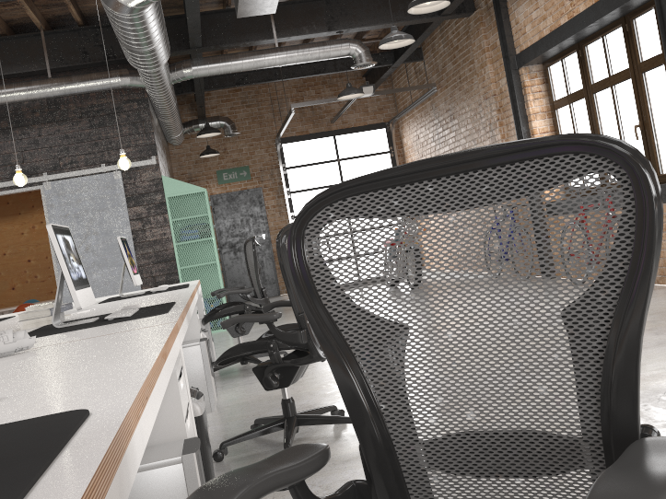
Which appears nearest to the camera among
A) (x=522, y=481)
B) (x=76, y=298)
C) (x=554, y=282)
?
(x=554, y=282)

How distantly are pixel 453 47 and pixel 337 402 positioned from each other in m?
8.25

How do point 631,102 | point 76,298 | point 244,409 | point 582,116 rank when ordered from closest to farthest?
point 76,298, point 244,409, point 631,102, point 582,116

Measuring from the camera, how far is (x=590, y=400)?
3.74ft

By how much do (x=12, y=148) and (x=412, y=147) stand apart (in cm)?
750

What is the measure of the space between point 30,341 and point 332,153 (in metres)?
13.2

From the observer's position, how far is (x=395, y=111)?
15989mm

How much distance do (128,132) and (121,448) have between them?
31.5 feet

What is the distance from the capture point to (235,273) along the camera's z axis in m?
15.5

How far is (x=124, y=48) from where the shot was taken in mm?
7838

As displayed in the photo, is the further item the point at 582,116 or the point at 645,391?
the point at 582,116

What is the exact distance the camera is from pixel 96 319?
398 cm

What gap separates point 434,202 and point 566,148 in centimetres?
23

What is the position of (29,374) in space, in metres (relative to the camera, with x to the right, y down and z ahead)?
(-0.78, 0.32, 2.14)

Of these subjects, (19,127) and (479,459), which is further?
(19,127)

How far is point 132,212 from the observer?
10340 millimetres

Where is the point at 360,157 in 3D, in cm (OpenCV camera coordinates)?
(54, -179, 1589)

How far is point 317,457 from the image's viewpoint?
1.23 m

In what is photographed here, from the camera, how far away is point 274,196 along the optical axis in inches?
616

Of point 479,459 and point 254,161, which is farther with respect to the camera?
point 254,161

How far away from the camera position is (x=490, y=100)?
35.1 feet

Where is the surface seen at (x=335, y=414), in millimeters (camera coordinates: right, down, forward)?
(15, 881, 4389)

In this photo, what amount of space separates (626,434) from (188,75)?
368 inches
